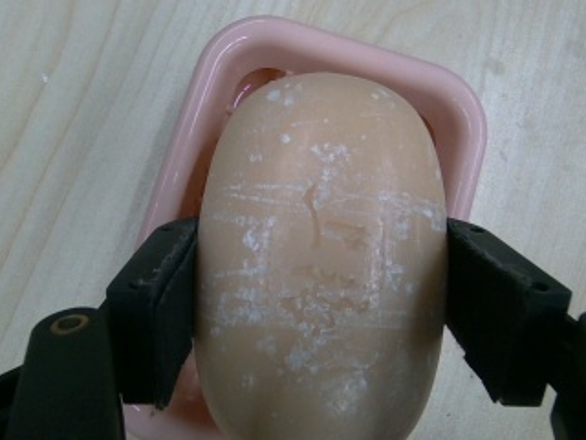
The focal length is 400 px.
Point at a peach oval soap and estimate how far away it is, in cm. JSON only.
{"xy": [323, 226], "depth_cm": 7.6}
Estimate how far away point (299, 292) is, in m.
0.074
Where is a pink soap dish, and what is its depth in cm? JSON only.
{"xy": [266, 48], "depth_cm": 11.5}
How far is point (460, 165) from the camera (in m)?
0.115
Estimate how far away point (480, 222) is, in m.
0.142
